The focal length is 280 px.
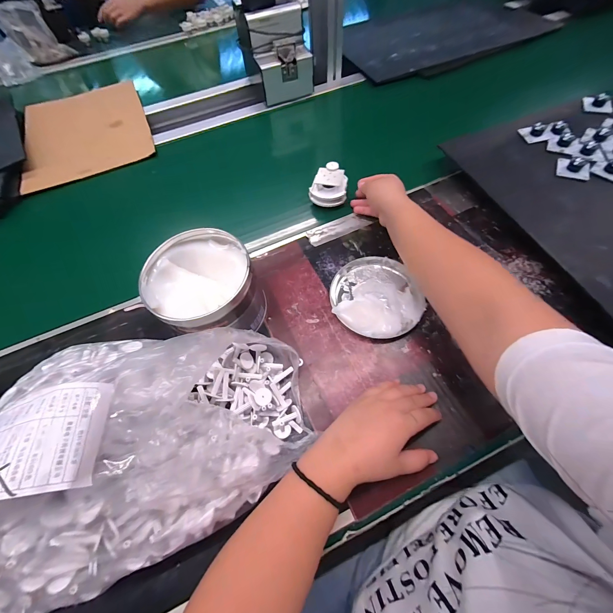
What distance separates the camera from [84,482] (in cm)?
19.5

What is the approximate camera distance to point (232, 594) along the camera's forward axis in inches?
9.15

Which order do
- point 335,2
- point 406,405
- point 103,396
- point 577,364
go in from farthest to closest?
point 335,2 > point 406,405 > point 103,396 > point 577,364

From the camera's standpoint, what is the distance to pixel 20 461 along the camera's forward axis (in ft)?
0.604

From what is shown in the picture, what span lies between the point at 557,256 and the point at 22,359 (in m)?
0.754

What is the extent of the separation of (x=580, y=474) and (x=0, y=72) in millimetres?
1460

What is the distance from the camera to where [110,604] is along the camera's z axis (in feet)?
0.869

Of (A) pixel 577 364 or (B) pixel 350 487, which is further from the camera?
(B) pixel 350 487

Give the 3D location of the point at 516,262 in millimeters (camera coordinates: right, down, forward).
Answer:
(316, -66, 414)

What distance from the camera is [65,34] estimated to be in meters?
0.900

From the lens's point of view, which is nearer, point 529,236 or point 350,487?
point 350,487

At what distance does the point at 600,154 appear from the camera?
0.450 m

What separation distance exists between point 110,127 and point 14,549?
82.9 cm

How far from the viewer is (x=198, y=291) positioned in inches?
14.11

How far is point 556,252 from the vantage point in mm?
369

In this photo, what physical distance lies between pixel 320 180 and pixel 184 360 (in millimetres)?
372

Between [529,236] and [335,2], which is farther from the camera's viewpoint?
[335,2]

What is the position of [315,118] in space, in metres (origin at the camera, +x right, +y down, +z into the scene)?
(0.025, -0.527, 0.771)

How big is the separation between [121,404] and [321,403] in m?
0.208

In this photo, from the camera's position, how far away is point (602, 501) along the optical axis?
0.167 m

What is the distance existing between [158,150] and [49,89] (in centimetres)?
71.4

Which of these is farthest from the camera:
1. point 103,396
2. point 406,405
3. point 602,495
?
point 406,405

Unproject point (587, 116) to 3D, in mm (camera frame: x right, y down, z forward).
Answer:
(533, -361, 523)
